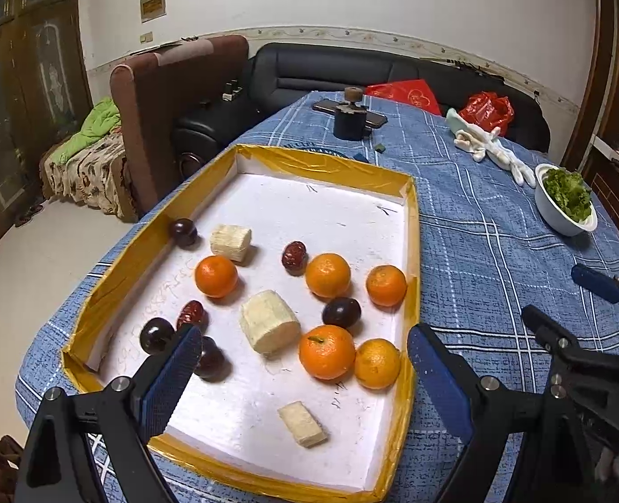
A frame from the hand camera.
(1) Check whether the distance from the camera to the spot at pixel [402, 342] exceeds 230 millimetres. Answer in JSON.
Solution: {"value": false}
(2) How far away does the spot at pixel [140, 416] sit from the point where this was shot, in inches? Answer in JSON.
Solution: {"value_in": 2.2}
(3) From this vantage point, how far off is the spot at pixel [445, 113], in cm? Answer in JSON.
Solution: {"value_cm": 111.5}
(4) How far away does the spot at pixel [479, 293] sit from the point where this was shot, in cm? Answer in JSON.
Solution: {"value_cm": 23.1}
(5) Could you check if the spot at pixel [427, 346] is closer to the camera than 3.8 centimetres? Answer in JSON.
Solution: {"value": false}
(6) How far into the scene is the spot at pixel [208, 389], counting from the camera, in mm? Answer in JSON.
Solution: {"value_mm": 162}
